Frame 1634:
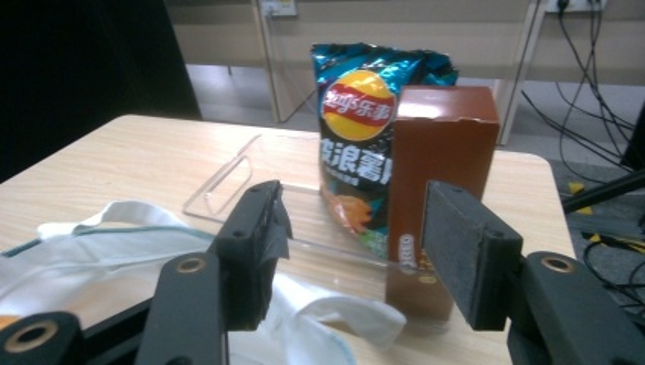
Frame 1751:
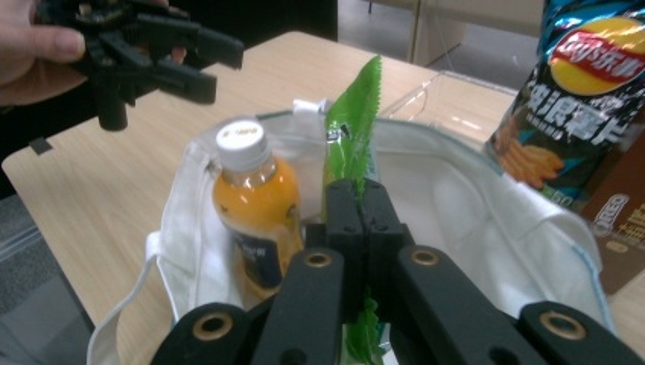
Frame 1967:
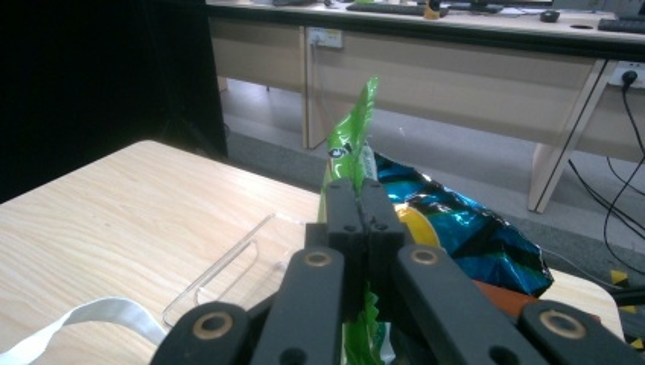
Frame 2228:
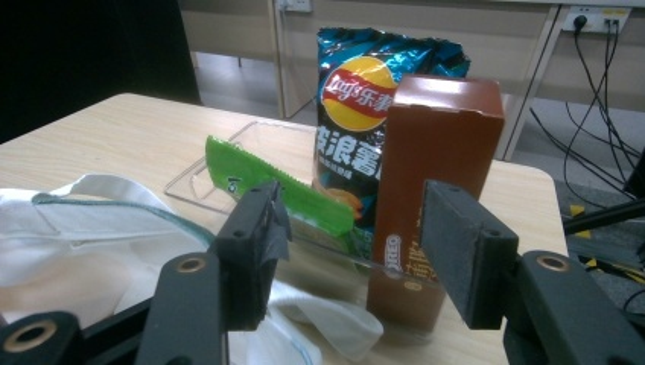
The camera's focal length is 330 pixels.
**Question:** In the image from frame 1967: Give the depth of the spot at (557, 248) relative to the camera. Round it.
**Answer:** ~130 centimeters

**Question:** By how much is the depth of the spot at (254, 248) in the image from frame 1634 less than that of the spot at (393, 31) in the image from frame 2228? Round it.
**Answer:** 135 centimeters

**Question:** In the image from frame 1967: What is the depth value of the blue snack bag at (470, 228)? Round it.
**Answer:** ~18 centimeters

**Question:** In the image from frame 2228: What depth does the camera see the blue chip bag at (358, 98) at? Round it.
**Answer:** ~25 centimeters

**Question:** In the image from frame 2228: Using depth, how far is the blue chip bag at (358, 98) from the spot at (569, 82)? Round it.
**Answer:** ~142 centimeters

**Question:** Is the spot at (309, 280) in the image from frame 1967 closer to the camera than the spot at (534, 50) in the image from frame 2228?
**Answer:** yes

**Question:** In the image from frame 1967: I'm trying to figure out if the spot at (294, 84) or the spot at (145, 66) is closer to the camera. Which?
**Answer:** the spot at (145, 66)

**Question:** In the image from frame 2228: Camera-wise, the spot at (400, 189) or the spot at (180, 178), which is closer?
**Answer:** the spot at (400, 189)

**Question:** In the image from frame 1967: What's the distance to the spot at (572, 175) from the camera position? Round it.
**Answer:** ~171 centimeters

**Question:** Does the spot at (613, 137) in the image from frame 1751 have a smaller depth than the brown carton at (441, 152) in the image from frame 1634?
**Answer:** no

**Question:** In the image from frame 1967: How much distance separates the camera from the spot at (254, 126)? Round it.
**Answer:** ~215 centimeters

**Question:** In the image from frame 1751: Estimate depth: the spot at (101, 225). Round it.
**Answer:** ~38 centimeters

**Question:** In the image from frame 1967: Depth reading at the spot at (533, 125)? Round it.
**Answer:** ~131 centimeters

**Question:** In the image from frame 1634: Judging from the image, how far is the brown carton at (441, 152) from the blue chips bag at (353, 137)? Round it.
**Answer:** ~11 centimeters

